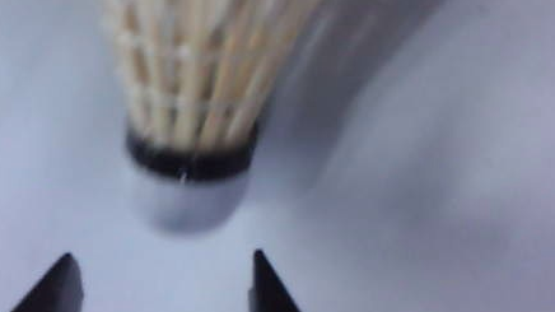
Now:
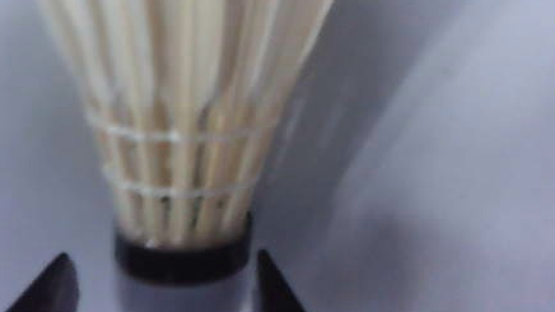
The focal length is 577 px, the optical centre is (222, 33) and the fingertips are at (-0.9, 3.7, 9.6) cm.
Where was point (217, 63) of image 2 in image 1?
out of view
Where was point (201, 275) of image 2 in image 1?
[204, 174]
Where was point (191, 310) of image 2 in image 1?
[192, 204]
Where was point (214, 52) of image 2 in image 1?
out of view
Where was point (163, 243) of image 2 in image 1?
[169, 145]
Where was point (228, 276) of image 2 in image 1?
[229, 179]
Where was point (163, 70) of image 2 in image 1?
out of view
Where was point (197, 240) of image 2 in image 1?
[202, 145]
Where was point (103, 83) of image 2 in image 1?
out of view
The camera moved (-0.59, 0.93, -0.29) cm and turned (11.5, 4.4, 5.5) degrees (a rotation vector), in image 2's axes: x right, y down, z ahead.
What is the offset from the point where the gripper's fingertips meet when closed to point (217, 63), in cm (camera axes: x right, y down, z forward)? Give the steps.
In image 1: out of view, so can't triangulate
Estimated depth ~ 9.0 cm
Right of the camera = (x - centre x) * depth / focal length = (217 - 222) * 9.0 / 577 = -0.1 cm
Down from the camera = (y - centre y) * depth / focal length = (63 - 33) * 9.0 / 577 = 0.5 cm
From the fingertips = (right, down, depth) - fingertips = (-0.1, 0.5, 9.0) - (-0.9, 3.7, 9.6) = (0.8, -3.2, -0.6) cm
Would the fingertips close on that exact spot? no
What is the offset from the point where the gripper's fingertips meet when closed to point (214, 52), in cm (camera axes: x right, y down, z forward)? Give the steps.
In image 1: out of view, so can't triangulate
Estimated depth ~ 8.9 cm
Right of the camera = (x - centre x) * depth / focal length = (214 - 222) * 8.9 / 577 = -0.1 cm
Down from the camera = (y - centre y) * depth / focal length = (52 - 33) * 8.9 / 577 = 0.3 cm
From the fingertips = (right, down, depth) - fingertips = (-0.1, 0.3, 8.9) - (-0.9, 3.7, 9.6) = (0.8, -3.4, -0.7) cm
Would the fingertips close on that exact spot? no
